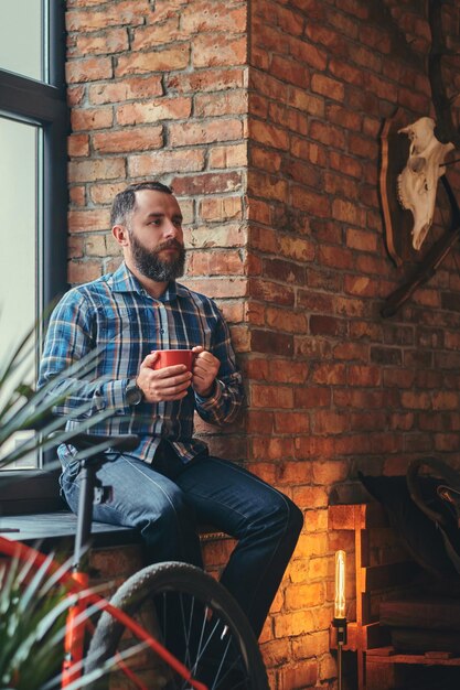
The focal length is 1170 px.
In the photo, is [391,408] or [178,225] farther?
[391,408]

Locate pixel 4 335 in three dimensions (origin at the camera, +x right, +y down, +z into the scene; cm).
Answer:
(-65, -3, 338)

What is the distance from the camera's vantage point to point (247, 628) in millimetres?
2590

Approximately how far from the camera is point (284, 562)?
3.02 meters

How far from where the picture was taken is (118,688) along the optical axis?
116 inches

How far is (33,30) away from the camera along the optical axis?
3611 mm

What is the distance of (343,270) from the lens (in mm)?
3836

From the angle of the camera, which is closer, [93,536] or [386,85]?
[93,536]

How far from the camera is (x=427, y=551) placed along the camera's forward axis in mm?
3566

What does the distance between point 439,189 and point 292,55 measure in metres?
1.06

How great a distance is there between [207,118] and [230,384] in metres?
0.80

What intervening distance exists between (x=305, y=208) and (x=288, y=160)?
168 millimetres

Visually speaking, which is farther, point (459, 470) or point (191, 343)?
point (459, 470)

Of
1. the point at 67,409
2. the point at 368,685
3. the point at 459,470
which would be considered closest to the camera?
the point at 67,409

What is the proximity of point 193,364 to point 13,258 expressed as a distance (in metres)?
0.74

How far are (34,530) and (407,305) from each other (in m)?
1.88

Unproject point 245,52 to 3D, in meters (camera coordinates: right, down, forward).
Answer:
(0.04, -0.85, 3.40)

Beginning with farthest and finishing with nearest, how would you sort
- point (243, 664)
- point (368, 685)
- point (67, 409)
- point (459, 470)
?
point (459, 470), point (368, 685), point (67, 409), point (243, 664)

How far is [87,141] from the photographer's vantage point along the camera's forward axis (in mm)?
3631

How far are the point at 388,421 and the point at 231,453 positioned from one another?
2.93 feet

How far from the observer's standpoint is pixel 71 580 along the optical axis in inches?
55.5

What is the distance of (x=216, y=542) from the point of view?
10.8 feet

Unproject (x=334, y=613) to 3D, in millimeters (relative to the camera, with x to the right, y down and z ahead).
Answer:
(326, 837, 3652)
